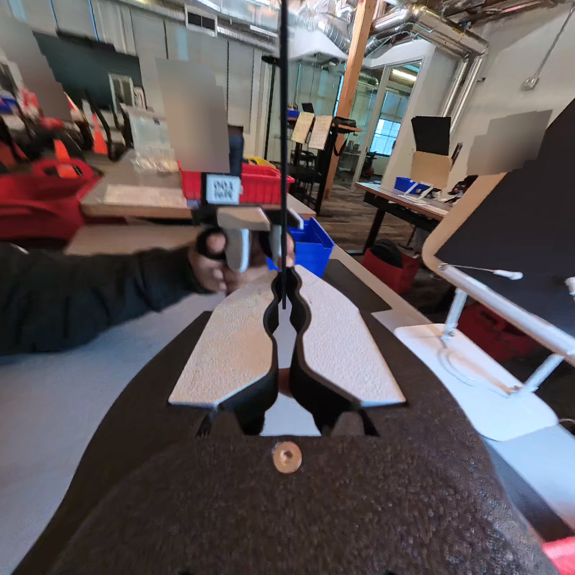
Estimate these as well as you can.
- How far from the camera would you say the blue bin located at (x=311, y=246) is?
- 0.559 m
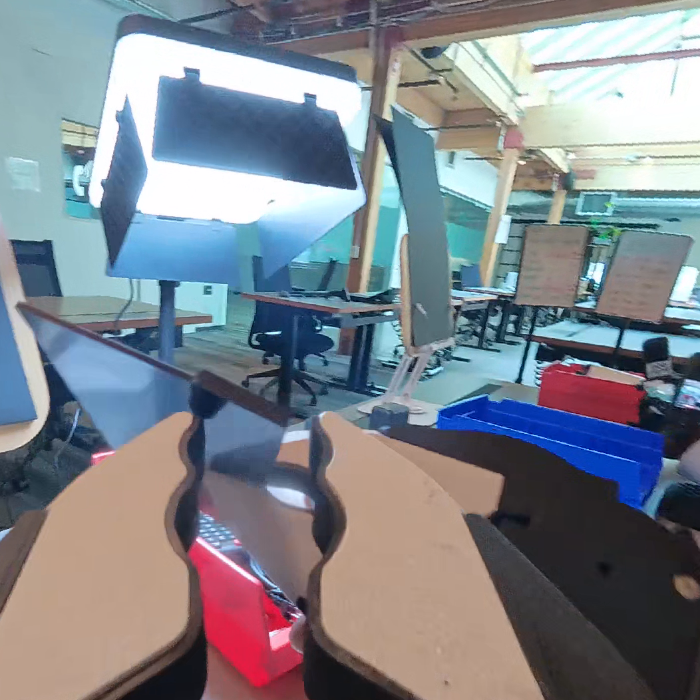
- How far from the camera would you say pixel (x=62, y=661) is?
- 0.056 m
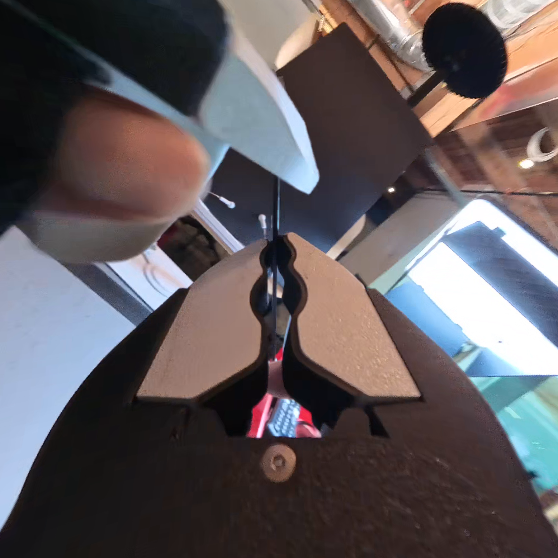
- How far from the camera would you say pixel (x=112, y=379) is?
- 0.069 m
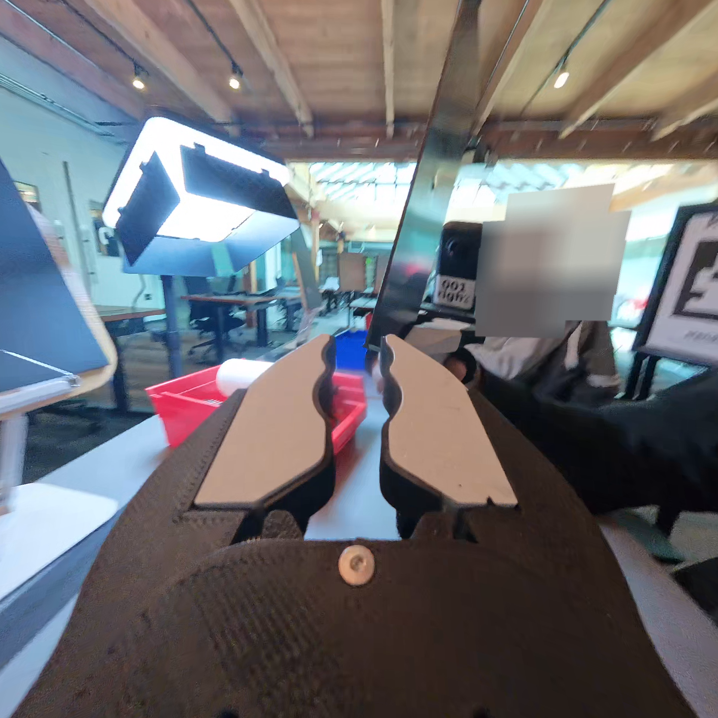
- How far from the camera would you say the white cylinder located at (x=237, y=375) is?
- 0.547 m
